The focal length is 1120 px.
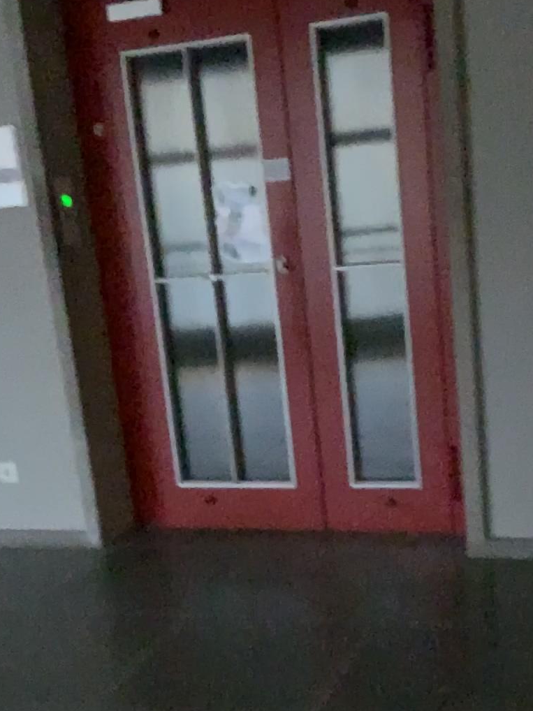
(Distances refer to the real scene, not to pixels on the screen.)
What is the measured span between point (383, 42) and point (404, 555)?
74.1 inches

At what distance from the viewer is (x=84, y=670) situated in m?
3.41

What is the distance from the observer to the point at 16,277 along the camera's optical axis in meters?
4.60

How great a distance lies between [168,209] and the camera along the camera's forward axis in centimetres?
462

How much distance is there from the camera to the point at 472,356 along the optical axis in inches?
156

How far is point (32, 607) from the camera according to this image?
4019 millimetres

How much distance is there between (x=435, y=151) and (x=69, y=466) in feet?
6.42

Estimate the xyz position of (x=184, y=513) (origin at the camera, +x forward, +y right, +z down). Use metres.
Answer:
(4.70, -0.35, 0.67)

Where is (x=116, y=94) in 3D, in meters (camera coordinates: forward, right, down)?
(4.59, -0.59, -1.03)

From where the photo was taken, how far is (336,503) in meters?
4.46

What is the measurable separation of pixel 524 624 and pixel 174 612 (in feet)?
3.94

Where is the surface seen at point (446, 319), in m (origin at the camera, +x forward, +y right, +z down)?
(4.17, 0.67, -0.13)

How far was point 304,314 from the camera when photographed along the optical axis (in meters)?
4.39

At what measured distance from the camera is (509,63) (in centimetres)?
374

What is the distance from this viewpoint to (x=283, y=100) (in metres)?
4.29
